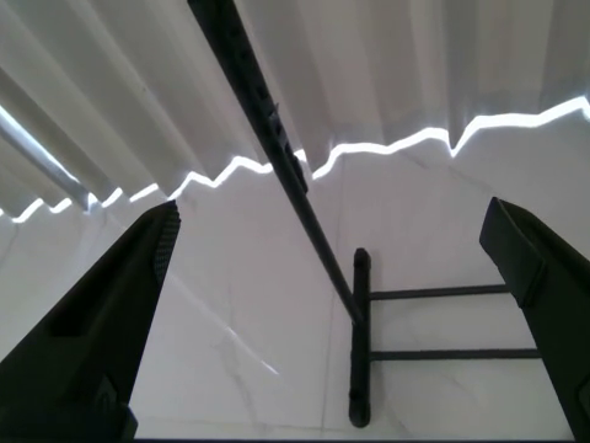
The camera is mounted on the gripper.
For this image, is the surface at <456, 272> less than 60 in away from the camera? Yep.
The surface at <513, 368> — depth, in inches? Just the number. 29
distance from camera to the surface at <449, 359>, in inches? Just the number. 31
